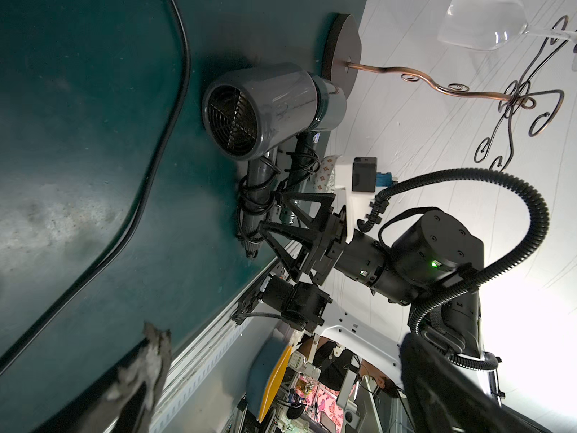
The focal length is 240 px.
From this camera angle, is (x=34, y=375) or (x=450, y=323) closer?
(x=34, y=375)

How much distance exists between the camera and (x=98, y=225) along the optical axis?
0.174 m

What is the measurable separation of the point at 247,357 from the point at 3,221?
0.648m

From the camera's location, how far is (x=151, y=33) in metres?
0.158

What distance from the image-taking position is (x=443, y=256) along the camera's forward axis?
245 millimetres

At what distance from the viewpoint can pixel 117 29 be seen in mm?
140

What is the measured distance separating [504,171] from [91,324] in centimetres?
77.9

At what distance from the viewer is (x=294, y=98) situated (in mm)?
242

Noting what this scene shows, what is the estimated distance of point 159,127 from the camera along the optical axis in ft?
0.619

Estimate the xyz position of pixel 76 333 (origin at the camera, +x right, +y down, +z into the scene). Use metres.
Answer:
(-0.167, 0.086, 0.189)

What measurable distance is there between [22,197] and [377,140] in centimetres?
68.0

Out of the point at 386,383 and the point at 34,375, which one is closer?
the point at 34,375

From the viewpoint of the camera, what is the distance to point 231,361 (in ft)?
1.841

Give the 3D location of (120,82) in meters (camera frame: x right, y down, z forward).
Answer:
(-0.109, -0.081, 0.152)

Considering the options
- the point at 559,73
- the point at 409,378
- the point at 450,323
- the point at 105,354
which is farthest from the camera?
the point at 559,73

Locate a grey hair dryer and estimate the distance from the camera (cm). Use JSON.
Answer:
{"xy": [267, 108], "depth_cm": 20.9}

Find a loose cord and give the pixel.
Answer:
(151,176)

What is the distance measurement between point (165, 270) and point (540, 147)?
2.472ft

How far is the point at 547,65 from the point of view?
1.608 ft
